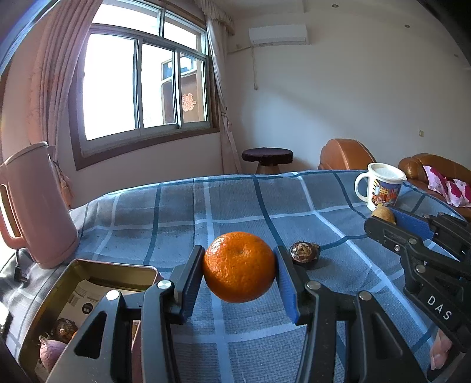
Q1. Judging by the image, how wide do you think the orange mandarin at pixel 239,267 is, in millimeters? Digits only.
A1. 43

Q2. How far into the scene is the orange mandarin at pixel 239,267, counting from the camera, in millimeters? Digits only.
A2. 95

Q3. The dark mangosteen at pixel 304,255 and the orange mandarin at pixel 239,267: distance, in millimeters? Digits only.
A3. 145

